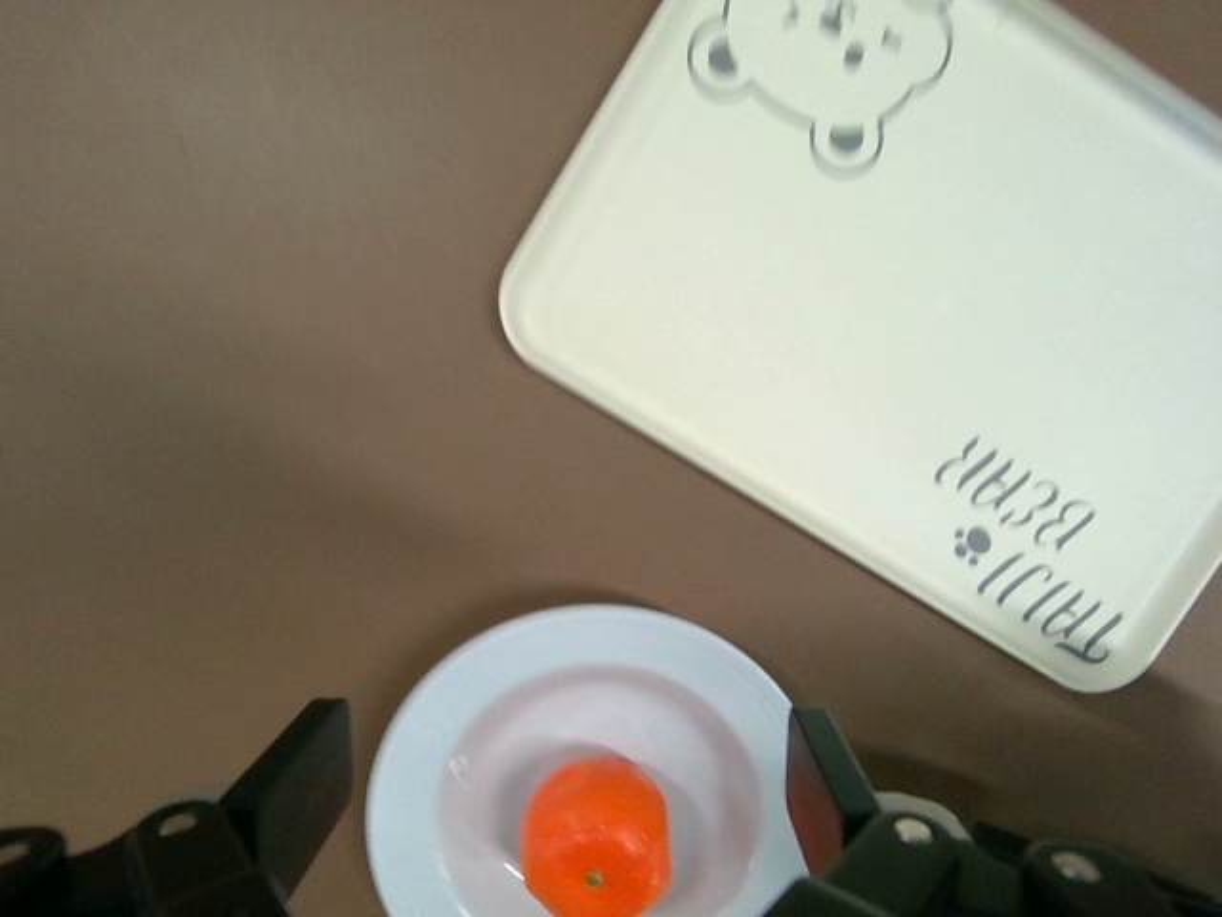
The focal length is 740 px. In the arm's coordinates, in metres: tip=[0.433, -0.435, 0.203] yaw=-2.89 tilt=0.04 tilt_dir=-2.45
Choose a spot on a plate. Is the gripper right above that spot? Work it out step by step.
Plate: pixel (558, 686)
Spot straight below the gripper: (583, 561)
Gap right in the picture ≈ -0.014 m
Gap up in the picture ≈ -0.060 m
Picture right, in the arm's axes = (cos(yaw), sin(yaw)) = (cos(-2.89), sin(-2.89)) = (-0.969, -0.249)
Picture up, in the arm's axes = (-sin(yaw), cos(yaw)) = (0.249, -0.969)
Move = gap right × picture right + gap up × picture up = -0.014 × (-0.969, -0.249) + (-0.060) × (0.249, -0.969) = (-0.001, 0.062) m
Goal = tip + move = (0.433, -0.435) + (-0.001, 0.062) = (0.432, -0.373) m
Distance to move = √((-0.001)² + 0.062²) = 0.062 m
Lined up (within 0.02 m)? 0.062 ≥ 0.02, so no
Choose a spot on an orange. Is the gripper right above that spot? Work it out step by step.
Orange: pixel (596, 841)
Spot straight below the gripper: (583, 561)
Gap right in the picture ≈ 0.002 m
Gap up in the picture ≈ -0.119 m
Picture right, in the arm's axes = (cos(yaw), sin(yaw)) = (cos(-2.89), sin(-2.89)) = (-0.969, -0.249)
Picture up, in the arm's axes = (-sin(yaw), cos(yaw)) = (0.249, -0.969)
Move = gap right × picture right + gap up × picture up = 0.002 × (-0.969, -0.249) + (-0.119) × (0.249, -0.969) = (-0.032, 0.115) m
Goal = tip + move = (0.433, -0.435) + (-0.032, 0.115) = (0.401, -0.320) m
Distance to move = √((-0.032)² + 0.115²) = 0.119 m
Lined up (within 0.02 m)? 0.119 ≥ 0.02, so no
